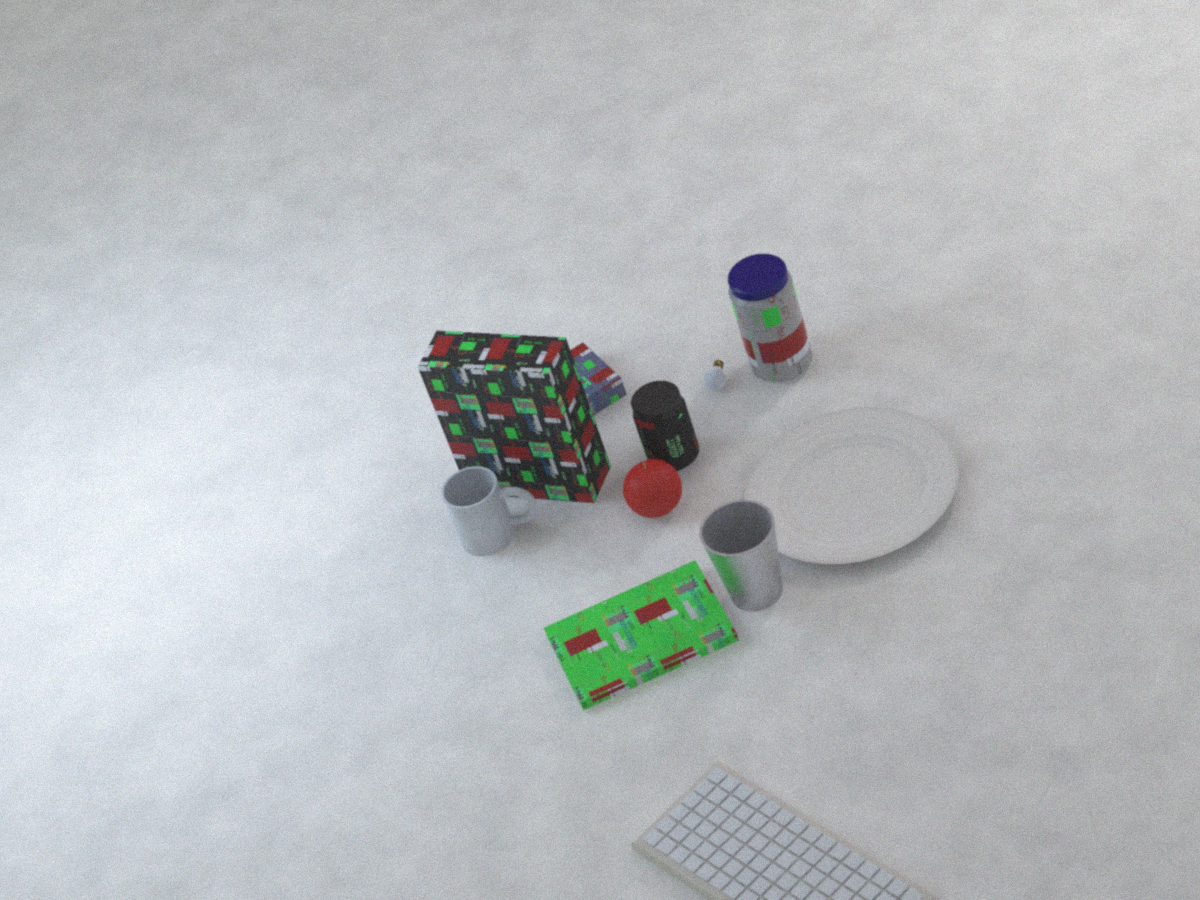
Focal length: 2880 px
> Estimate how far from the lens pixel [662, 386] is. Answer in m.
3.26
> From this vantage point, how far off is the jar at [664, 424] (m)?
3.24
> Work out how far the bulb at [715, 376] is from the camera's viewpoint. Answer in m.
3.36
> Taking the mug at [483, 510] as the closer one, how much farther is pixel [228, 193] (m)?
0.67
